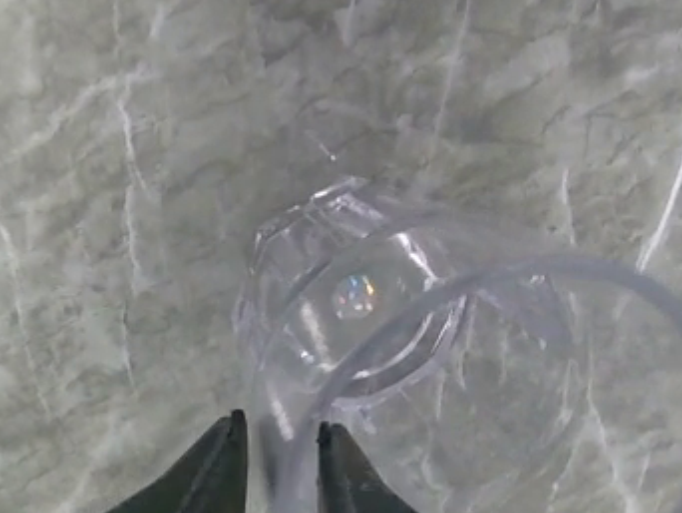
> Which one is less deep in the scene, point <497, 290> or point <659, 380>?
Point <497, 290>
> Depth to point <308, 256>, please. Roughly is fine.
20 cm
> Is point <120, 94> located more distant from the camera compared to point <559, 54>? Reply YES or NO.
NO
> What distance separates point <42, 118> from the camera? Roughly is fine.
18 cm
> Estimate depth: point <463, 50>. Roughly is fine.
20 cm
